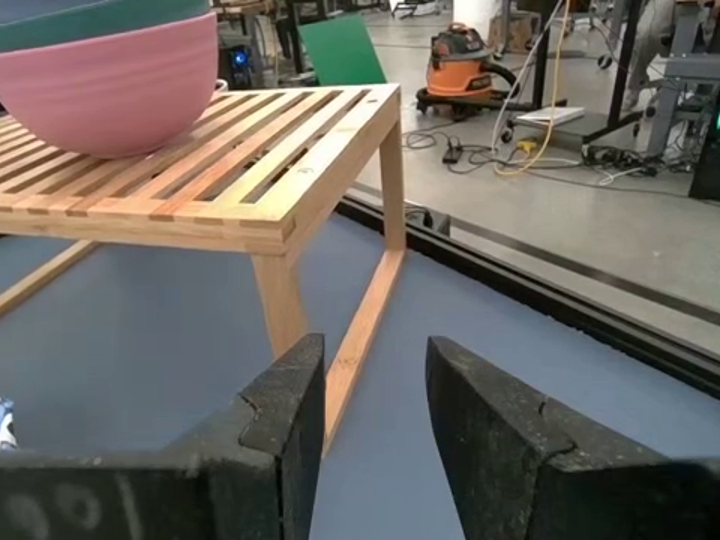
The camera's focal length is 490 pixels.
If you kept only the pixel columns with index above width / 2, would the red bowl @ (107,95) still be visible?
No
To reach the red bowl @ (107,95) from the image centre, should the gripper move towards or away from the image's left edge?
Towards
